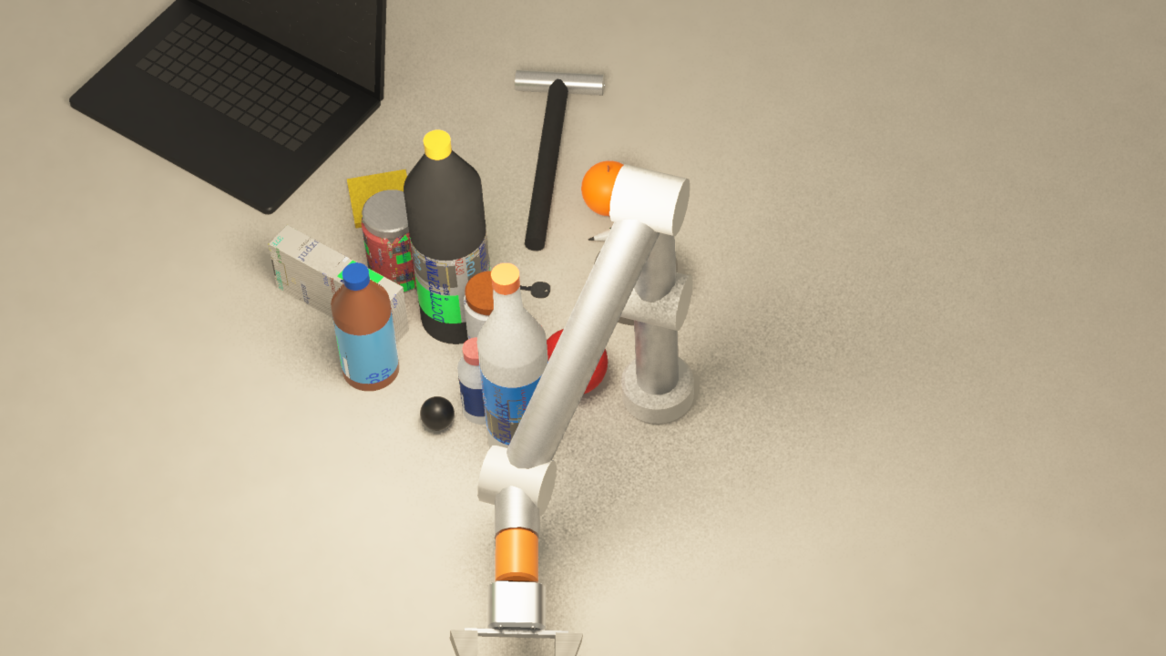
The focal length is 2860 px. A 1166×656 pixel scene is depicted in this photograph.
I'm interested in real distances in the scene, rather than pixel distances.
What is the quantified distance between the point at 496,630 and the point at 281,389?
48.8 centimetres

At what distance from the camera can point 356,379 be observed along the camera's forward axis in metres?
3.317

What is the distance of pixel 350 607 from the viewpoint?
3.149 meters

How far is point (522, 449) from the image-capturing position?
3.079 metres

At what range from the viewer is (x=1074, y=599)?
311.8 cm

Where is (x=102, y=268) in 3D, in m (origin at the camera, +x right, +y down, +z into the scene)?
(-0.581, -0.072, 3.462)

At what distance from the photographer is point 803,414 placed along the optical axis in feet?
10.780

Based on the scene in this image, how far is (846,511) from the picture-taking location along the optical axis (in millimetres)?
3200

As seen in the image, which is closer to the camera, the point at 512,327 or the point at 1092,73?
the point at 512,327

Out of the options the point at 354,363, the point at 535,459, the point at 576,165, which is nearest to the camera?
the point at 535,459

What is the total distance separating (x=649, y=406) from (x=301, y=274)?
449 millimetres

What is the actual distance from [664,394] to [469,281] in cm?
25.7

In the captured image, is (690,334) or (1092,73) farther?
(1092,73)

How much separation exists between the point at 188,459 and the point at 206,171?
42.8 centimetres

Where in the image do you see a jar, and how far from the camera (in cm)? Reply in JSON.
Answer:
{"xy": [388, 238], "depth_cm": 333.7}

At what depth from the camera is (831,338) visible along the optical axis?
335.1 centimetres

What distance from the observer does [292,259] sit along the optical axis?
3.356 metres

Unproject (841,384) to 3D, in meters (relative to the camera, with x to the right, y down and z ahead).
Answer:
(0.298, 0.066, 3.309)
